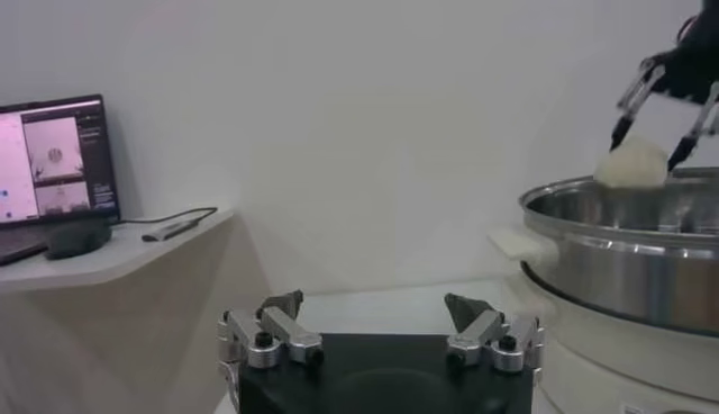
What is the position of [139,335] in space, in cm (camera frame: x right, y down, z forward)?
(-51.1, 29.3, 84.5)

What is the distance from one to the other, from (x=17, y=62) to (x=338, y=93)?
676mm

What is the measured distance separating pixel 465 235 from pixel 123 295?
76.5 cm

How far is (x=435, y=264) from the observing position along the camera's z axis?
746 millimetres

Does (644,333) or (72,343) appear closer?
(644,333)

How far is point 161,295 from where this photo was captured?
0.818m

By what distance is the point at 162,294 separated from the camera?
0.818 meters

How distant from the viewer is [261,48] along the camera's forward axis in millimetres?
701

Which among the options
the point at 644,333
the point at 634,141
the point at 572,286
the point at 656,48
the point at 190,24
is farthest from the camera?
the point at 190,24

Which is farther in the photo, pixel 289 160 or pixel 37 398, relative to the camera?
pixel 37 398

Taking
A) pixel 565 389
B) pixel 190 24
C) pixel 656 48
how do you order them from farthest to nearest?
pixel 190 24
pixel 656 48
pixel 565 389

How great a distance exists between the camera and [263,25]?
2.271 feet

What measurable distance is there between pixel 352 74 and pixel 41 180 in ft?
2.216

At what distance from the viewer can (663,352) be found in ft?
0.901

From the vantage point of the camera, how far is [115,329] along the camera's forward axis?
0.848 metres

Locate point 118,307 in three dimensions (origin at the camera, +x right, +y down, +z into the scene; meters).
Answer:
(-0.554, 0.226, 0.836)

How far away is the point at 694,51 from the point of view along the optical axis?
1.201 feet

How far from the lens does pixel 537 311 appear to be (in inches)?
14.04

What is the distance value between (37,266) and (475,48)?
0.757 metres

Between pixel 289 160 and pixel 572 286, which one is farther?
pixel 289 160

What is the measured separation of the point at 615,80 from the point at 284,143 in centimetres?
61.3

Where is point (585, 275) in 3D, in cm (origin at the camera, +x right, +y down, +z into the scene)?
(18.7, 5.5, 30.5)

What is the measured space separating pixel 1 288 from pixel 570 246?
0.635 metres
